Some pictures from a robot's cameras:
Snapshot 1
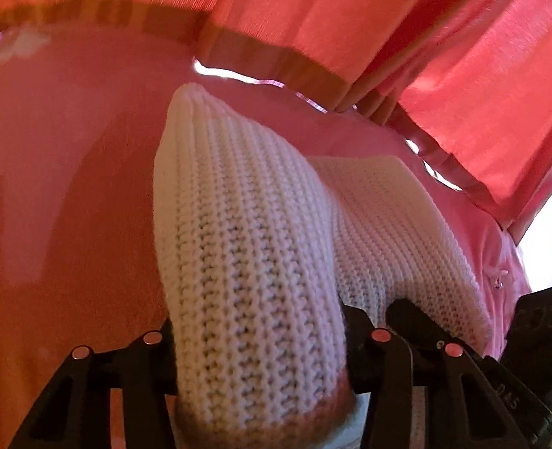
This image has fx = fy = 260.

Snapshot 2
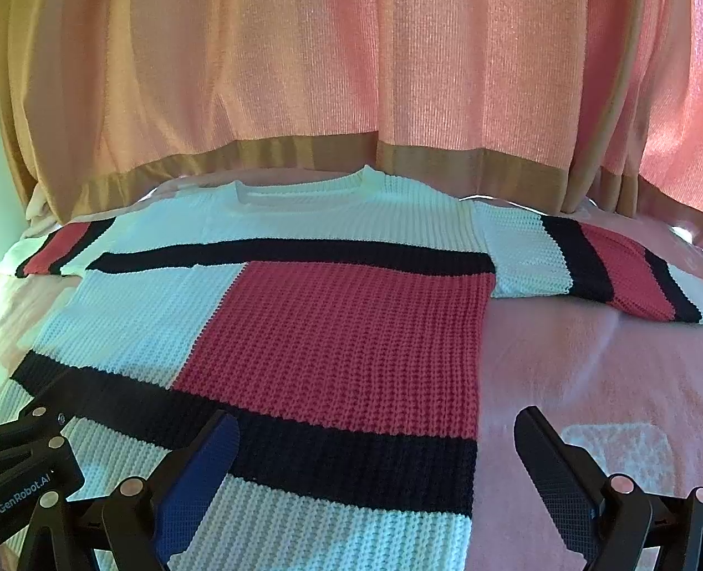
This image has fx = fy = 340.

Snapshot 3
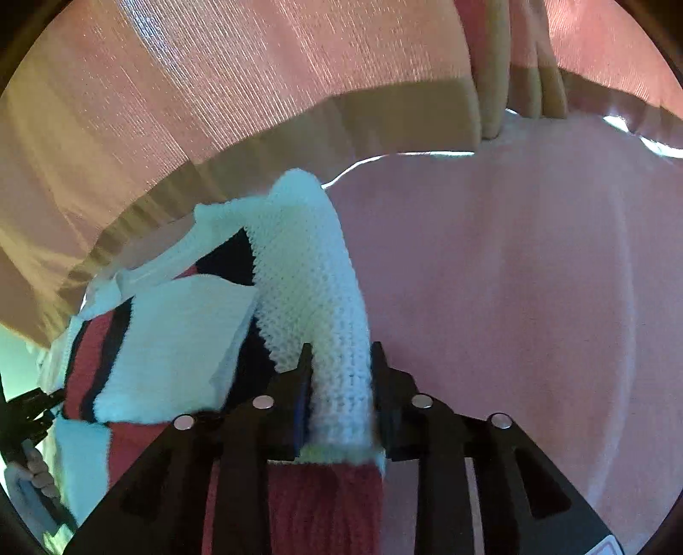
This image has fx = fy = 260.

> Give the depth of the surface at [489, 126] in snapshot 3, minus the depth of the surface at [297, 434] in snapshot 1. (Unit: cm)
12.2 centimeters
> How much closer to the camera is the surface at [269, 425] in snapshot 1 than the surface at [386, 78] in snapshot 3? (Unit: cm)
9.0 centimeters
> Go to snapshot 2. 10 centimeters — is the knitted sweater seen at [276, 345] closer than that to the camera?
no
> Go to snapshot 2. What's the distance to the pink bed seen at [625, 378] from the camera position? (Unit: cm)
about 20.2 centimeters
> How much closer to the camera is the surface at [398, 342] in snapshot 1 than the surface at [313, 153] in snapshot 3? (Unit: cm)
13.1 centimeters
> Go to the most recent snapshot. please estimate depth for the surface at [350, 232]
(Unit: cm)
about 20.4 centimeters
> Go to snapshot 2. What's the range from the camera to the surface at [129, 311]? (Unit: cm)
about 28.4 centimeters
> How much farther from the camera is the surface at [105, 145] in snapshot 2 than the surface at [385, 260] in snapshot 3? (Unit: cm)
26.7 centimeters
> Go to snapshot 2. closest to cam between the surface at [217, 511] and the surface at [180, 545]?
the surface at [180, 545]
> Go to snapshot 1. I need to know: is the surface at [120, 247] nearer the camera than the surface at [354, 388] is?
no
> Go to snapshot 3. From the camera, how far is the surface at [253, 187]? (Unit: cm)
about 21.4 centimeters
